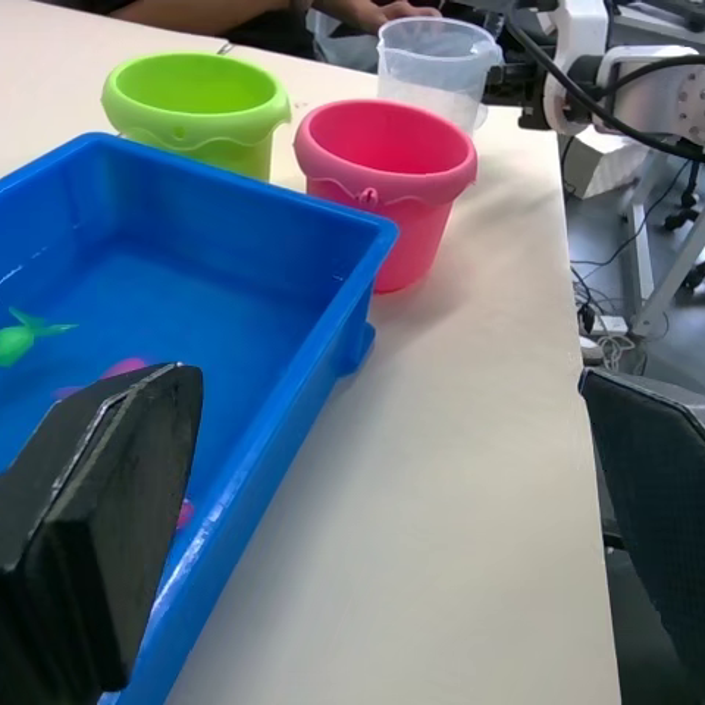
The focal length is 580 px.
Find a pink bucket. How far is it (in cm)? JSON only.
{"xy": [394, 160], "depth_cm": 42.3}
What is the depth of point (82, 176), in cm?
33.0
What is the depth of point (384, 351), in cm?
35.5
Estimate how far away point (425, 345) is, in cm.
36.5
